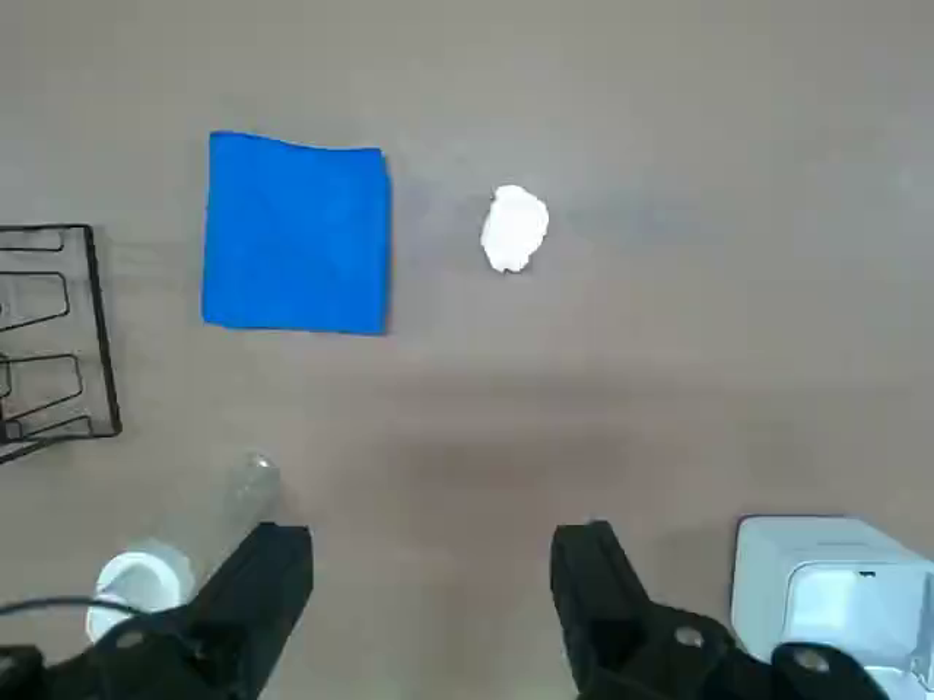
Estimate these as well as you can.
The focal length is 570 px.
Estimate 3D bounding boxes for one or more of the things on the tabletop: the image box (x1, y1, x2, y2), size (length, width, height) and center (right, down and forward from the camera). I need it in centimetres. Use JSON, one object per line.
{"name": "blue cloth", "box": [201, 131, 391, 334], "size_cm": [18.6, 18.3, 3.6], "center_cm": [-16.8, -11.5, 57.1]}
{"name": "crumpled white tissue", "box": [480, 185, 549, 273], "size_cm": [8.2, 6.0, 2.9], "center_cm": [4.7, -12.0, 57.1]}

